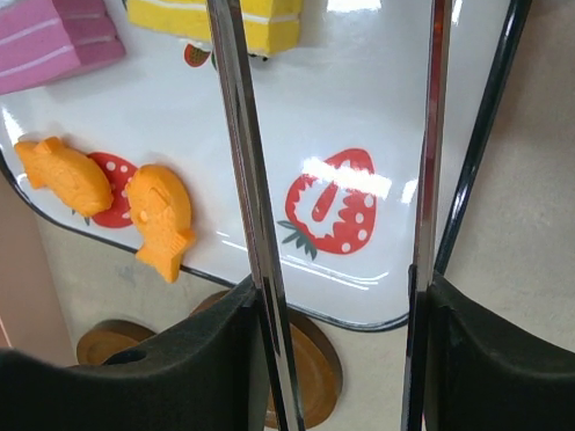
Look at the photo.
Q1. Which way should the pink cake slide to get closer to the centre of the photo, right or left?
A1. Right

Q2. Which way does the pink cake travel if it's shoved inward, toward the photo's middle, right or left?
A2. Right

